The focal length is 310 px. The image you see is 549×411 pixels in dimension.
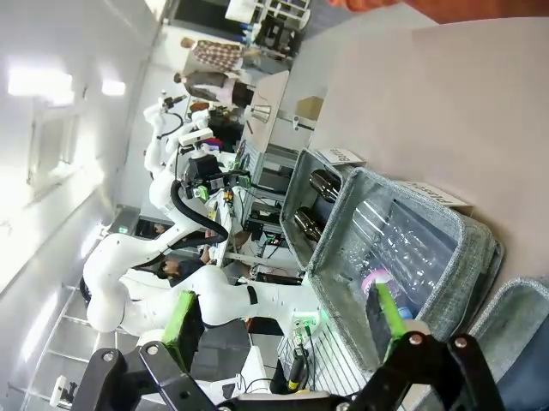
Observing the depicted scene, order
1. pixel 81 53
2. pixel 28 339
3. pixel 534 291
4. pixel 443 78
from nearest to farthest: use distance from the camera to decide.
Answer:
pixel 534 291, pixel 443 78, pixel 28 339, pixel 81 53

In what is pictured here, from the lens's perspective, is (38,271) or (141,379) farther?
(38,271)

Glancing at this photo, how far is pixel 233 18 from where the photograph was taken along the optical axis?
3926 millimetres

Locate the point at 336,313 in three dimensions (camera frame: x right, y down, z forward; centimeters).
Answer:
(9.4, 15.6, 45.1)

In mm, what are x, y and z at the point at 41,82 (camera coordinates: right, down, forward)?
(-1886, -1045, 1847)

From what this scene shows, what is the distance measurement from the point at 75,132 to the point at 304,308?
2.944 meters

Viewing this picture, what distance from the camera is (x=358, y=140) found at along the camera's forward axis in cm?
68.8

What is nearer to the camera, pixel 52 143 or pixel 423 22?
pixel 423 22

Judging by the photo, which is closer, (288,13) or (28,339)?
(28,339)

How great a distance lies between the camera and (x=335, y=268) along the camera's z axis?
1.881 feet

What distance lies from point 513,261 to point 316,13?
4498 millimetres

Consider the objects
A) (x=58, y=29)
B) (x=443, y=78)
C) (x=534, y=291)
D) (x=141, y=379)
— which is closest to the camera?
(x=141, y=379)

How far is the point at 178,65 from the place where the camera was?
185.37 inches

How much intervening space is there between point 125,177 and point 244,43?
118.49 inches

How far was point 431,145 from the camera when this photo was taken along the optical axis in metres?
0.457

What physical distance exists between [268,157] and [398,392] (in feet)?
7.594

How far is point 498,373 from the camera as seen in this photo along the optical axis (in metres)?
0.247

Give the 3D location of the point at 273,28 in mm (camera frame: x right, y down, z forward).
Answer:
(-29, -2762, 4131)

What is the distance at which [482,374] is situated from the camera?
2.84 inches

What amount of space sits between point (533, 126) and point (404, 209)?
25.7cm

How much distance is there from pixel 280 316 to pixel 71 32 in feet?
9.493

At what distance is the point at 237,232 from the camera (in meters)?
2.453

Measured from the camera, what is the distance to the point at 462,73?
39.9 centimetres
